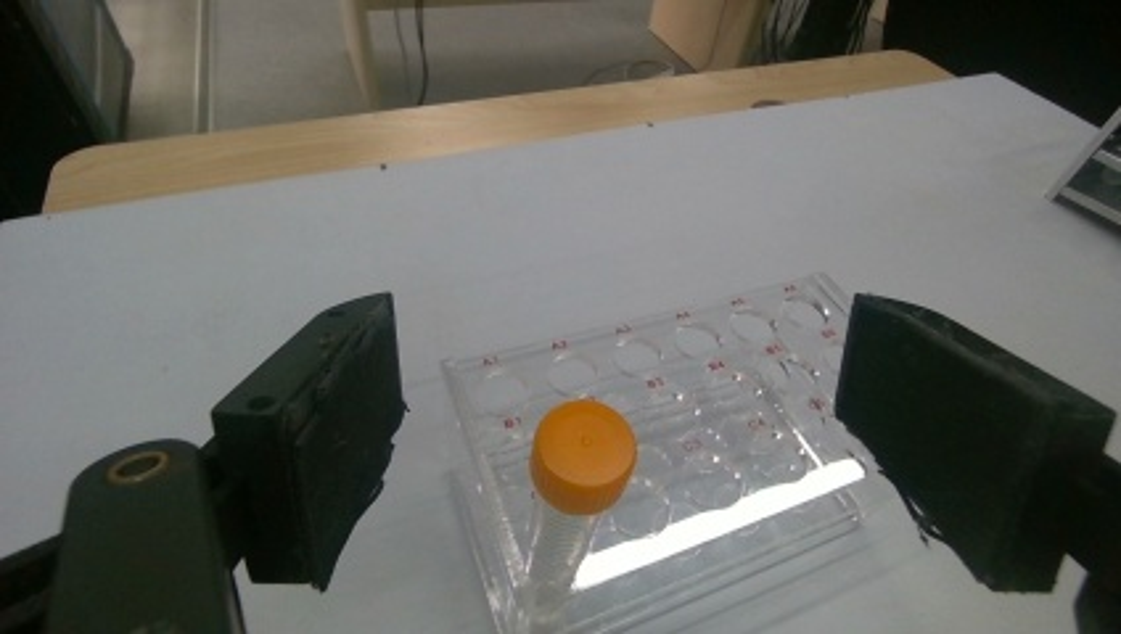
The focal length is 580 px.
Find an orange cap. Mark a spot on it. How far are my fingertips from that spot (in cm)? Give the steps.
Where the fingertips would meet: pixel (611, 327), depth ≈ 11.2 cm
Orange cap: pixel (585, 450), depth ≈ 11.2 cm
Ahead = object depth - fingertip depth = 11.2 - 11.2 = 0.0 cm
Right of the fingertips ≈ -0.5 cm
Down from the fingertips ≈ 2.4 cm
Total distance = sqrt(ahead^2 + right^2 + down^2) = sqrt(0.0^2 + (-0.5)^2 + 2.4^2) = 2.5 cm
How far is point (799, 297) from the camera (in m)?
0.222
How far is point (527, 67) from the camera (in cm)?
198.9
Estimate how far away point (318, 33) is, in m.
2.013
